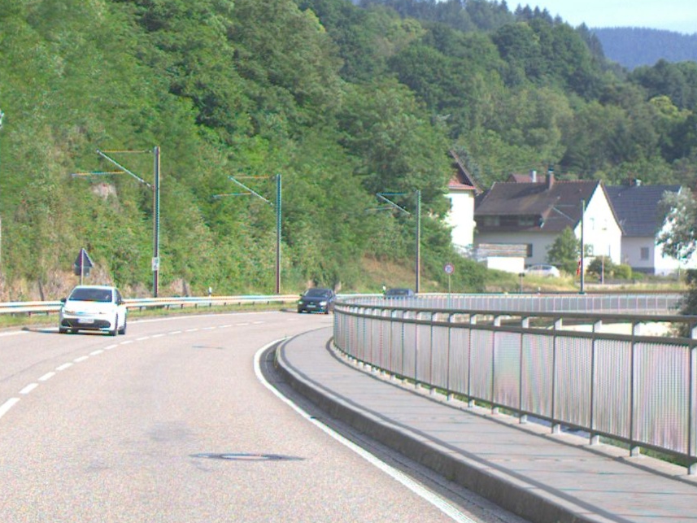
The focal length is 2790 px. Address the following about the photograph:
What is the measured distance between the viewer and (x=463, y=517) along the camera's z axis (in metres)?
19.2

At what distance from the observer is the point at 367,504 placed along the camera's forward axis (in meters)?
20.3

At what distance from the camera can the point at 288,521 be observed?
1850 centimetres

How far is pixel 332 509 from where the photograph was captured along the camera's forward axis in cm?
1976

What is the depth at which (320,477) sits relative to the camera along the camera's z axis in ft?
75.7

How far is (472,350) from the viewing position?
37.4 meters

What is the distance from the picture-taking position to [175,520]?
18.4 metres

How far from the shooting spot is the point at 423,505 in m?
20.2

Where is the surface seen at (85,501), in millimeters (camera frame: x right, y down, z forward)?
(-1885, 1710, 19937)

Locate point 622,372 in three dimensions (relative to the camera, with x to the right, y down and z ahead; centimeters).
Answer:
(248, 100, 2541)

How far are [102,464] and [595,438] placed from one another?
5.14 metres

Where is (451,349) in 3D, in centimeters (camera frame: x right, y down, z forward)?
(148, 125, 3989)

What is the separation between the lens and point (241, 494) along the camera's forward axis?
68.6 feet
